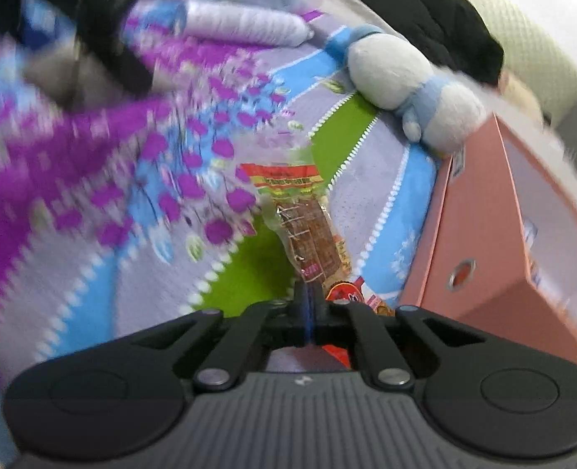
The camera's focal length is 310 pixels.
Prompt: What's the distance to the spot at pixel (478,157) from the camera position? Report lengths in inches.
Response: Approx. 10.4 inches.

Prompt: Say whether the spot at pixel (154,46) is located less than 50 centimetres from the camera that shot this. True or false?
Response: True.

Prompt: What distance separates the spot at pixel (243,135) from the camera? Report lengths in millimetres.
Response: Approx. 271 millimetres.

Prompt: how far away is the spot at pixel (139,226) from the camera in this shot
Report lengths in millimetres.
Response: Approx. 160 millimetres.

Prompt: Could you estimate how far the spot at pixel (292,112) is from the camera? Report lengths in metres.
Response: Approx. 0.328 metres.

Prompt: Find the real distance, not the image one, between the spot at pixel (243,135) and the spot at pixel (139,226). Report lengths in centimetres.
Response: Approx. 14.7 centimetres.

